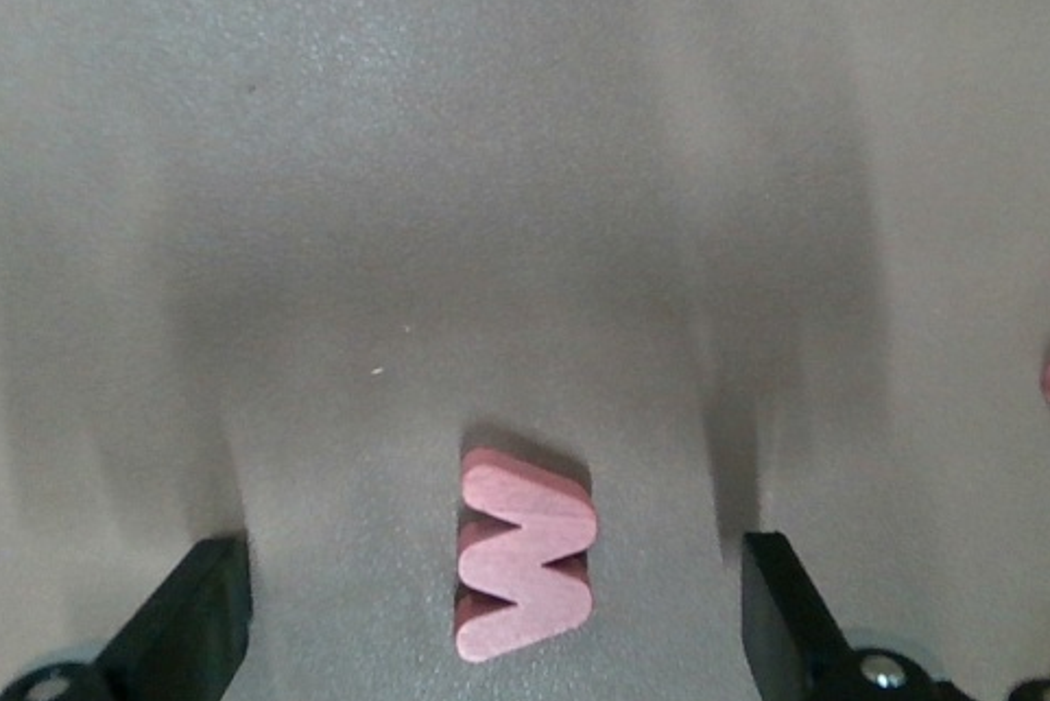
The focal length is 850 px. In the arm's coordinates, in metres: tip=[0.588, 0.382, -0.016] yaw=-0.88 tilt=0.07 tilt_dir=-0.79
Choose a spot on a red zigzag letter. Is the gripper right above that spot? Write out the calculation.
Red zigzag letter: pixel (527, 555)
Where the gripper would land: (495, 547)
Gap right in the image ≈ 0.005 m
Gap up in the image ≈ 0.008 m
Image right, in the arm's axes = (cos(yaw), sin(yaw)) = (cos(-0.88), sin(-0.88)) = (0.637, -0.771)
Image up, in the arm's axes = (-sin(yaw), cos(yaw)) = (0.771, 0.637)
Move = gap right × image right + gap up × image up = 0.005 × (0.637, -0.771) + 0.008 × (0.771, 0.637) = (0.009, 0.001) m
Target = tip + move = (0.588, 0.382) + (0.009, 0.001) = (0.597, 0.383) m
Distance to move = √(0.009² + 0.001²) = 0.009 m
Lined up (within 0.02 m)? 0.009 < 0.02, so yes
